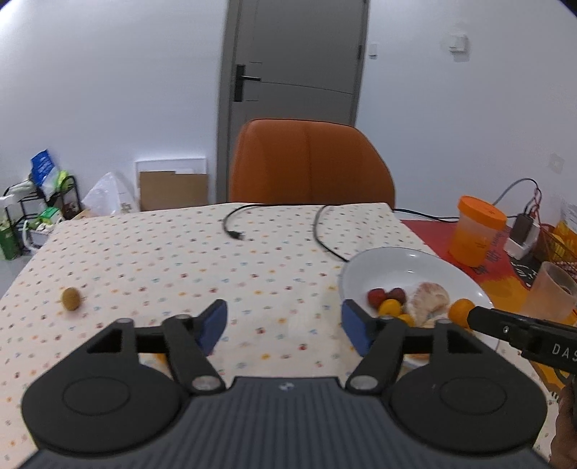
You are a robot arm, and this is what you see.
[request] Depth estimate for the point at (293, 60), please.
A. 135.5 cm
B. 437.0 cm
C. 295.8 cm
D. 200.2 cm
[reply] A. 135.5 cm
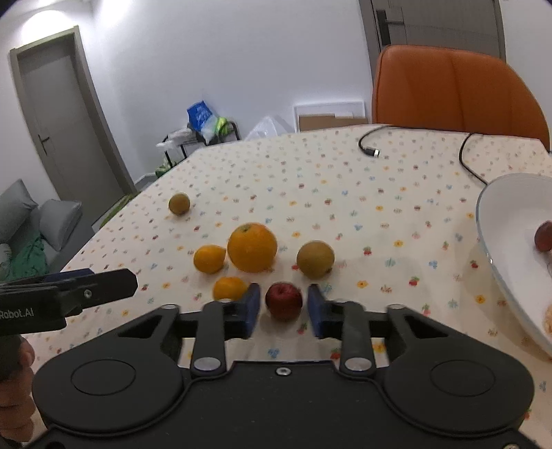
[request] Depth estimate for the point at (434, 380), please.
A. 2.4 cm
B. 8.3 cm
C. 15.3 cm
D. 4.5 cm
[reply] D. 4.5 cm
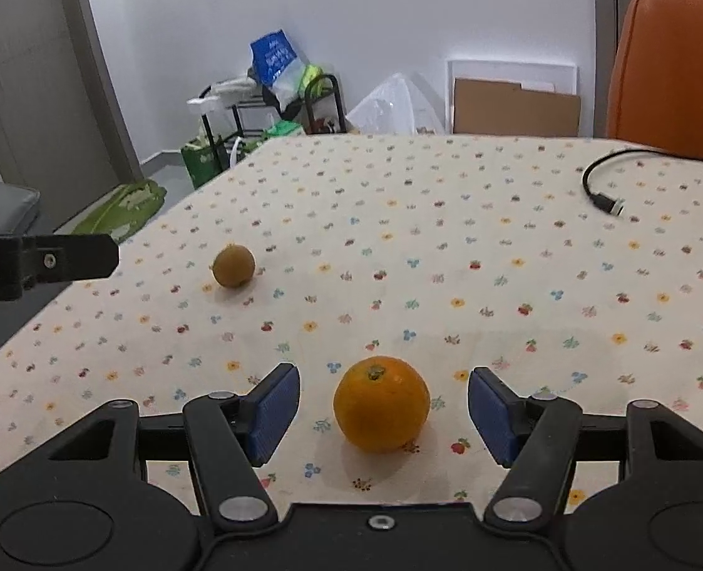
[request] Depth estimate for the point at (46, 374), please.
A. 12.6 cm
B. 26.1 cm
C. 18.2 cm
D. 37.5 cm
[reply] B. 26.1 cm
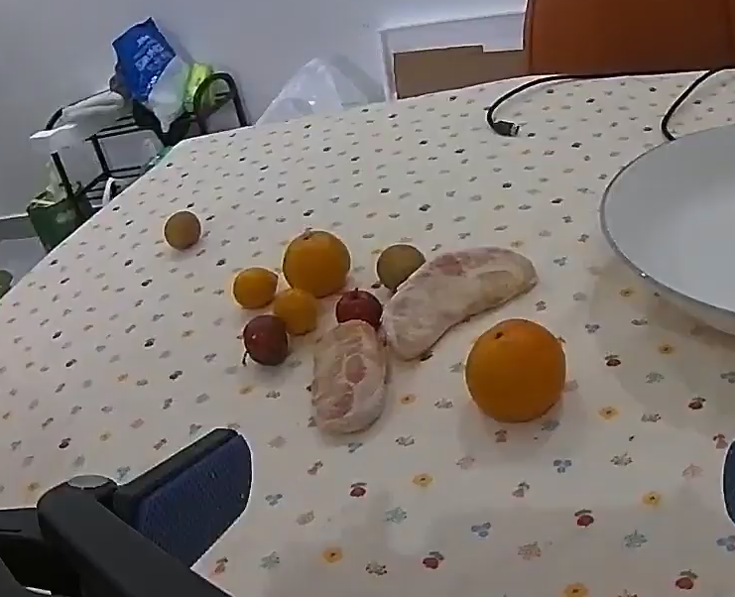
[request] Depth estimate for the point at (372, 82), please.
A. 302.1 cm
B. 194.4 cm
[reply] B. 194.4 cm
